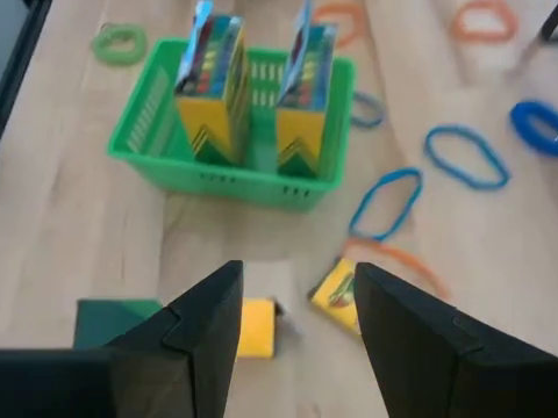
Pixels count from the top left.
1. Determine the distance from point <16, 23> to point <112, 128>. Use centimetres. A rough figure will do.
19 cm
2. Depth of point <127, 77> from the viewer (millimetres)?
345 mm
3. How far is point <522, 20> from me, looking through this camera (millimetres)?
381 mm
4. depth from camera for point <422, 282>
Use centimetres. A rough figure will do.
26 cm
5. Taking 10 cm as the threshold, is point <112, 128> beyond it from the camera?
Yep
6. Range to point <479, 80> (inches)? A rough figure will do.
14 in
